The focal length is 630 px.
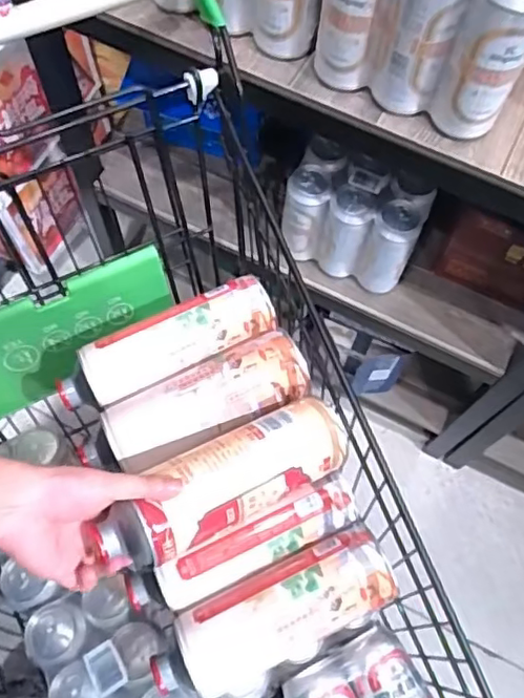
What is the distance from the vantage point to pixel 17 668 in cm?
111.0

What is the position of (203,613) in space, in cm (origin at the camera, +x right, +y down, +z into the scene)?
(-5.6, 25.3, 61.7)

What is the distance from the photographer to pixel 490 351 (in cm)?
96.9

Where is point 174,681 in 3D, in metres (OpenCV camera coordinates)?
(-0.082, 0.313, 0.611)

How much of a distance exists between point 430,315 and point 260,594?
54.5 cm

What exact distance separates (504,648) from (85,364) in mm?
1060

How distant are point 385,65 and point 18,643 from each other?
3.534ft

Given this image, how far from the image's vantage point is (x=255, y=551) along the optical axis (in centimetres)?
64.6

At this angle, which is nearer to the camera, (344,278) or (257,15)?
(257,15)

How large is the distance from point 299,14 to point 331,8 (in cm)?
5.5

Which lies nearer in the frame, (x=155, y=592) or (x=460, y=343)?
(x=155, y=592)

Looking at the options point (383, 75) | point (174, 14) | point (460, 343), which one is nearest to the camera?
point (383, 75)

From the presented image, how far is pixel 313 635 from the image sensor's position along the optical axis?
60.9cm

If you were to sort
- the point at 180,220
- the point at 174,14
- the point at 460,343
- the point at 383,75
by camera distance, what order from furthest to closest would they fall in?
the point at 180,220 > the point at 460,343 > the point at 174,14 > the point at 383,75

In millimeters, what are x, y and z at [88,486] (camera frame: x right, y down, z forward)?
(-139, 110, 515)

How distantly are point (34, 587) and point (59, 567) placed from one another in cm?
19.7

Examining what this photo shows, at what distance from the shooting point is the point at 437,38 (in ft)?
1.839

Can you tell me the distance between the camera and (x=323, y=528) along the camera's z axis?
0.657 meters

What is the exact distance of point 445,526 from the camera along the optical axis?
4.476 ft

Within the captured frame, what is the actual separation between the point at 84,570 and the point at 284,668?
262 millimetres

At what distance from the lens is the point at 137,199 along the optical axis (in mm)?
1102

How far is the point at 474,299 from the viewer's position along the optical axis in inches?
38.99

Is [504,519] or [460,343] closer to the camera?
[460,343]
